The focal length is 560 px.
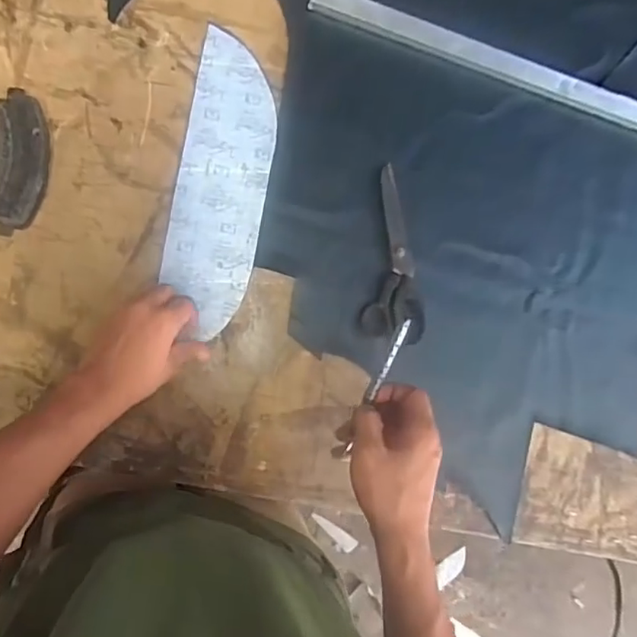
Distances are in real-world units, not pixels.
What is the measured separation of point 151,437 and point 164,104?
354 millimetres

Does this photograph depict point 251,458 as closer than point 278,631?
No

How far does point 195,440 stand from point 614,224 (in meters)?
0.563

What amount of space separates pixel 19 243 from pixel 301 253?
295 millimetres

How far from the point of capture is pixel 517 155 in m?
0.708

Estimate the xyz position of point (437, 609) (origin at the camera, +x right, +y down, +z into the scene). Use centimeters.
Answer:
(8.3, 21.4, 41.8)

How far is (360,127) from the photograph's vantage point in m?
0.654

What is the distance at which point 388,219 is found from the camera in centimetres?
65.2

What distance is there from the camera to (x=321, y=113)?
25.35 inches

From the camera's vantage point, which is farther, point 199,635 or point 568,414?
point 568,414

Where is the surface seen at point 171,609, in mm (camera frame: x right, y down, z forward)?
(-84, 165, 298)

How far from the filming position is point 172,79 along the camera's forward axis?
1.984ft

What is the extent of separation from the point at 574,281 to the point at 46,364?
1.991 ft

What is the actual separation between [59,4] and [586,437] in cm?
75.6

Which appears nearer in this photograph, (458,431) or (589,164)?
(458,431)

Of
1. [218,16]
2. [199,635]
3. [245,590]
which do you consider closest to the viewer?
[199,635]

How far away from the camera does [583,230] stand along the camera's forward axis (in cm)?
73.5

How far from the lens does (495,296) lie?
2.210ft

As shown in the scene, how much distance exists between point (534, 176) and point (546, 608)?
4.627 feet

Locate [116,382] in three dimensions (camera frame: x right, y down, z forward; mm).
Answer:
(-176, 56, 458)

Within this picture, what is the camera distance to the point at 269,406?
1.932ft

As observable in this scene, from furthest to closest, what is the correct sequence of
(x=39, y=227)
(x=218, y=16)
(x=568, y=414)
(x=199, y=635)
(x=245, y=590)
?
(x=568, y=414) > (x=218, y=16) > (x=39, y=227) > (x=245, y=590) > (x=199, y=635)

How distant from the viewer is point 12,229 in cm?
52.7
